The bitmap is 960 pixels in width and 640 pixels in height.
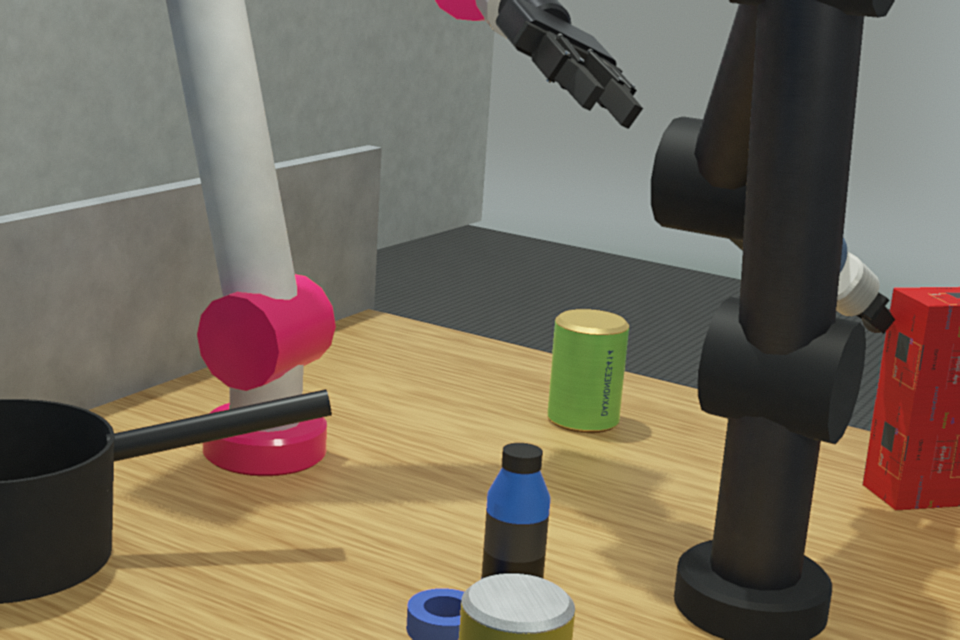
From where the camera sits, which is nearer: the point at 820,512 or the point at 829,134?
the point at 829,134

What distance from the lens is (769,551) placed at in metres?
1.022

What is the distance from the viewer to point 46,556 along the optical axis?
101.4cm

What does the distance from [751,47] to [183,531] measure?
0.586m

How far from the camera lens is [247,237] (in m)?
1.222

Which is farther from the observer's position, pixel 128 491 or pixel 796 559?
pixel 128 491

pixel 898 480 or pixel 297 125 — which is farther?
pixel 297 125

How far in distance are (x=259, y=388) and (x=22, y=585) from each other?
30.5cm

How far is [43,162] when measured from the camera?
4.262 m

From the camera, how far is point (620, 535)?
46.74 inches

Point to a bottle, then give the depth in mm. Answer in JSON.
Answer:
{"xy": [517, 515], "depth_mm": 1026}

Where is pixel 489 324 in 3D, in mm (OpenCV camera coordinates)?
(33, 16, 4908)

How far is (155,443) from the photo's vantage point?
1.079m

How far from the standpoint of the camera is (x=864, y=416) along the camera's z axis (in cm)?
425.4

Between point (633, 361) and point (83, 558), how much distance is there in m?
3.663

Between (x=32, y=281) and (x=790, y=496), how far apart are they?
707mm

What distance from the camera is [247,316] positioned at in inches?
47.96

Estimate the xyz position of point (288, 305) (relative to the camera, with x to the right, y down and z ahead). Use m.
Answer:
(-0.169, -0.013, 1.240)
